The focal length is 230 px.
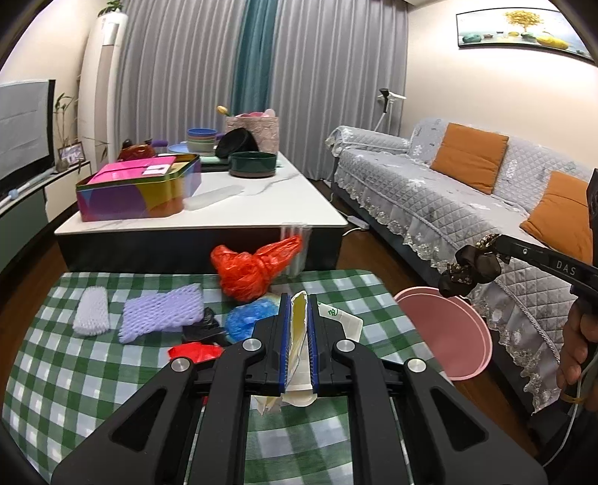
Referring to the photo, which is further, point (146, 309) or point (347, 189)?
point (347, 189)

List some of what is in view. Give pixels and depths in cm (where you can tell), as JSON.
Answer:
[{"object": "lilac foam net", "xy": [160, 311]}, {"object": "red plastic bag", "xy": [251, 270], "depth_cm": 32.8}, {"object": "cream paper wrapper", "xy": [299, 328]}, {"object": "green checked cloth", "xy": [93, 373]}, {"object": "dark floral rag", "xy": [470, 270], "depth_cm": 17.9}, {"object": "white foam net", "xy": [91, 311]}]

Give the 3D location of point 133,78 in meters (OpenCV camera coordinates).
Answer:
(-1.546, -1.540, 1.317)

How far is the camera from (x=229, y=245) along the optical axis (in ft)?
1.195

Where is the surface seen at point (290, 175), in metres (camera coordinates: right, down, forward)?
(-0.027, -0.203, 0.684)

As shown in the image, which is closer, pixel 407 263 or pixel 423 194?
pixel 423 194

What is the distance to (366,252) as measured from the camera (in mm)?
1137

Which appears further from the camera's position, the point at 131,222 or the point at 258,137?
the point at 258,137

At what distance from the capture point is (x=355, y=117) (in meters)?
2.055

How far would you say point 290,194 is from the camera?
0.512 metres

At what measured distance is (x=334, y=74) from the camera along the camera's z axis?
1.788 metres

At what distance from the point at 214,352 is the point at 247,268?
5.52 inches

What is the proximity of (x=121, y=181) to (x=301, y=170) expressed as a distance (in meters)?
2.057

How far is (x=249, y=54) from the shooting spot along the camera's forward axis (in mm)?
1485

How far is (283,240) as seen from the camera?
1.179 feet

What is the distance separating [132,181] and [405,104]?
2567 millimetres

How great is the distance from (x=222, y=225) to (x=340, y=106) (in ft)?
7.076

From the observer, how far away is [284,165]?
831 mm
